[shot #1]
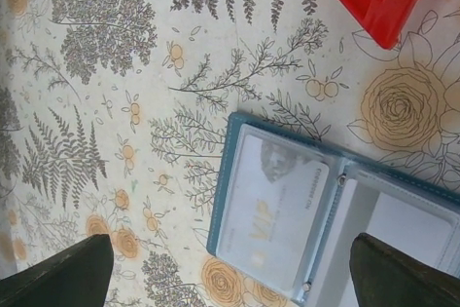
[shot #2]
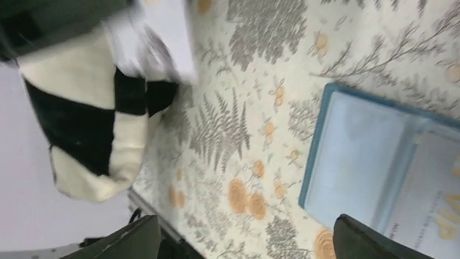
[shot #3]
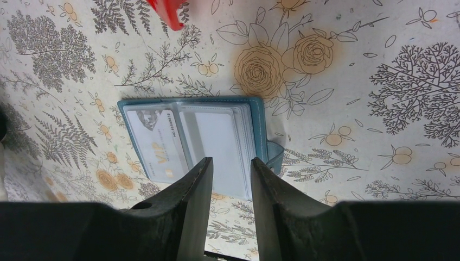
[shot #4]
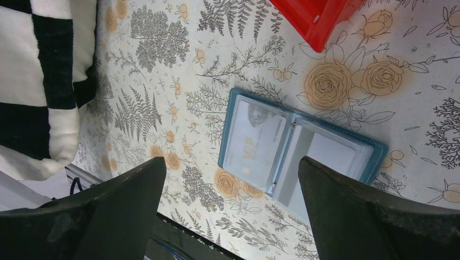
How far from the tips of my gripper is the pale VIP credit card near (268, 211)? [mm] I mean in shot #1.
Approximately 105 millimetres.

